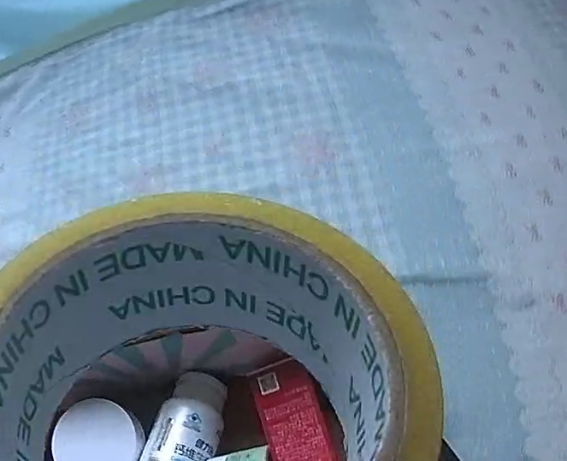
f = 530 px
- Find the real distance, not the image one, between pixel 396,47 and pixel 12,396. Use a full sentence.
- In the real scene, pixel 396,47 and pixel 12,396 are separated by 50.6 cm, point to point.
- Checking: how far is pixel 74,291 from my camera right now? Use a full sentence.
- Pixel 74,291 has a depth from the camera of 10.9 cm.
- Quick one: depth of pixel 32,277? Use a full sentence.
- The image puts pixel 32,277 at a depth of 10.1 cm.
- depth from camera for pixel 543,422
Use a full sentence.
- In camera coordinates, pixel 543,422 has a depth of 32.5 cm.
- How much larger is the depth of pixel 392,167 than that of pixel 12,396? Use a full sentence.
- In this image, pixel 392,167 is behind pixel 12,396 by roughly 35.1 cm.
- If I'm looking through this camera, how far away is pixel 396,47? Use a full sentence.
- From the look of it, pixel 396,47 is 51.3 cm from the camera.
